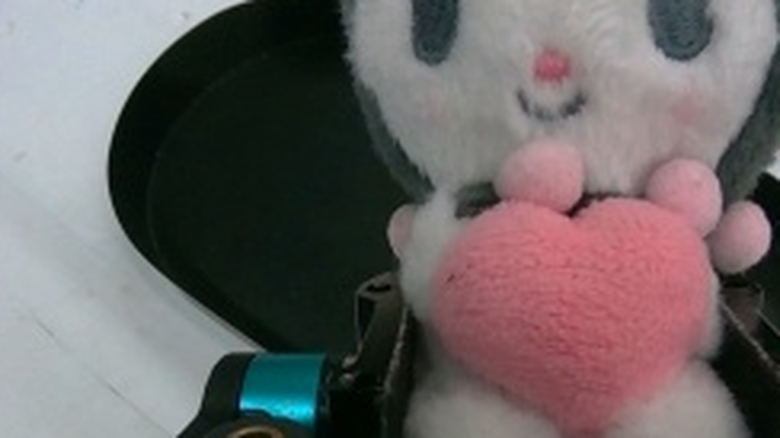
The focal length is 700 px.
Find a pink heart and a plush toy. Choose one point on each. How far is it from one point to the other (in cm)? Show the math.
Pink heart: pixel (570, 295), depth ≈ 7.3 cm
Plush toy: pixel (580, 43), depth ≈ 7.7 cm
Gap across the image ≈ 2.8 cm
Depth gap = 7.7 − 7.3 = 0.4 cm
Straight-line distance = √(gap across the image² + depth gap²) = √(2.8² + 0.4²) = 2.8 cm
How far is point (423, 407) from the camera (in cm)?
8.1
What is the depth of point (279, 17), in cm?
30.6
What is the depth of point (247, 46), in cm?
31.3
